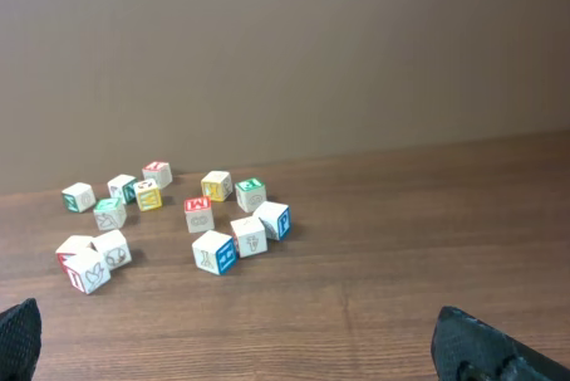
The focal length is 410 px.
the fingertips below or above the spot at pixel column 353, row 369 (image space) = above
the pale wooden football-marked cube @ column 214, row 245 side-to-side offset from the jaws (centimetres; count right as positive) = -2.5
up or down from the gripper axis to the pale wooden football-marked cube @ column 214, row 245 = down
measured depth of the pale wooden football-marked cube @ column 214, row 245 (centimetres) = 40.4
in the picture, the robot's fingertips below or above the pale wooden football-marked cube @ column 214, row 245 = below
